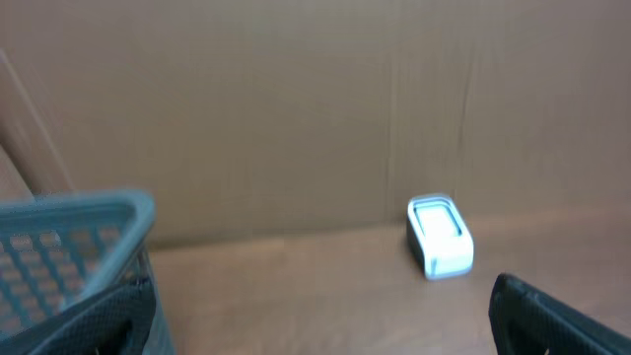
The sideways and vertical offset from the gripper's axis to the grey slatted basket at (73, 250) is 301 millimeters to the left and 180 millimeters down.
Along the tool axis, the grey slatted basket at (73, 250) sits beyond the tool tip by 239 millimeters.
